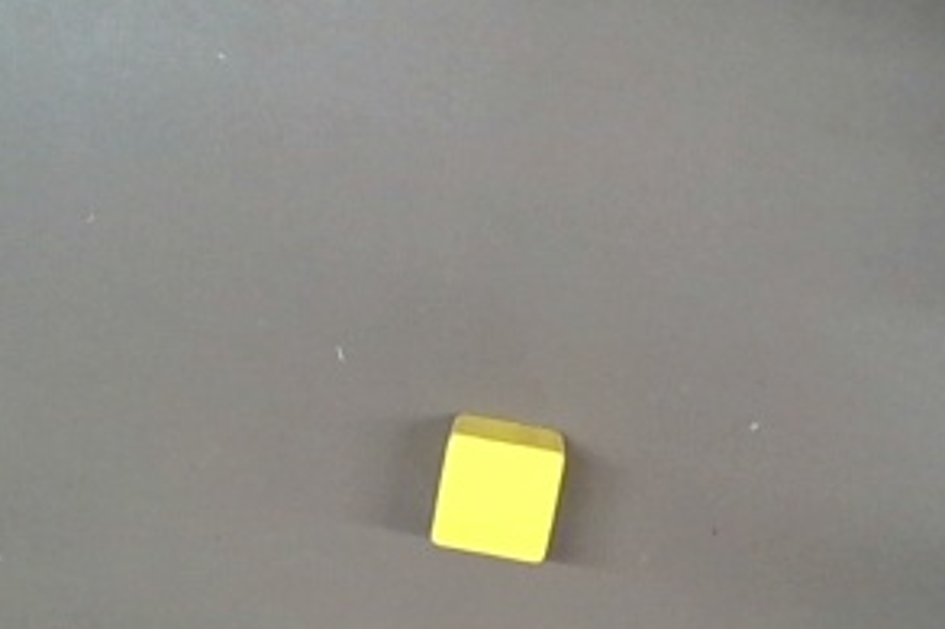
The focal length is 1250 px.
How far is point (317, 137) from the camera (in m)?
0.564
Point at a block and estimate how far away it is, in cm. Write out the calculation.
Location: (495, 488)
Endpoints: (440, 477), (560, 501)
Size in the image = sqrt((560 - 440)^2 + (501 - 477)^2) = 122 px
Physical size: about 5.2 cm
Distance from the camera = focal length * physical size / size in the image = 1250 * 5.2 / 122 = 53.3 cm
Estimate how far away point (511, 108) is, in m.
0.558
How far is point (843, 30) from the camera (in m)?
0.546
